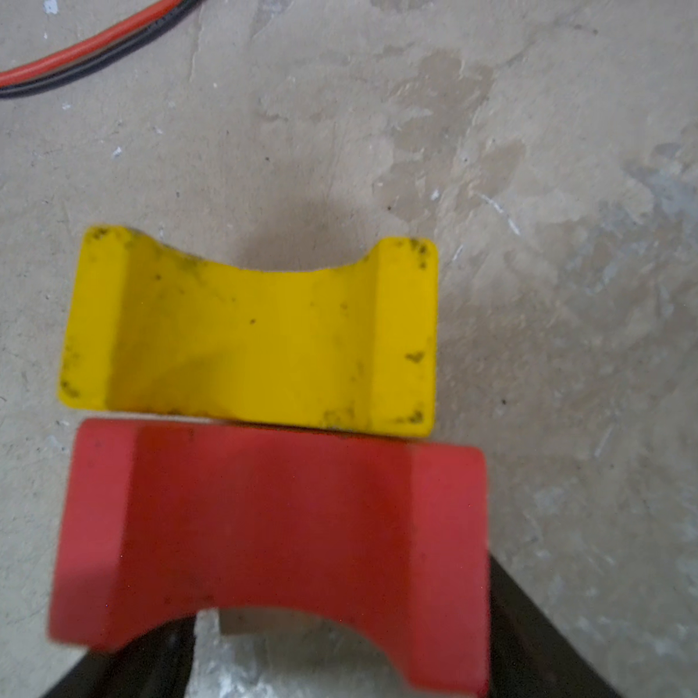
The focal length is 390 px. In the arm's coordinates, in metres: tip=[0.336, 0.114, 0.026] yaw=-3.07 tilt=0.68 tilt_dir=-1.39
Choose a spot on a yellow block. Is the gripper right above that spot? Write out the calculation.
Yellow block: pixel (195, 338)
Where the gripper would land: (328, 552)
Gap right in the picture ≈ -0.021 m
Gap up in the picture ≈ 0.047 m
Picture right, in the arm's axes = (cos(yaw), sin(yaw)) = (cos(-3.07), sin(-3.07)) = (-0.997, -0.072)
Picture up, in the arm's axes = (-sin(yaw), cos(yaw)) = (0.072, -0.997)
Move = gap right × picture right + gap up × picture up = -0.021 × (-0.997, -0.072) + 0.047 × (0.072, -0.997) = (0.024, -0.045) m
Target = tip + move = (0.336, 0.114) + (0.024, -0.045) = (0.360, 0.069) m
Length of the move = √(0.024² + (-0.045)²) = 0.051 m
Lined up (within 0.02 m)? 0.051 ≥ 0.02, so no
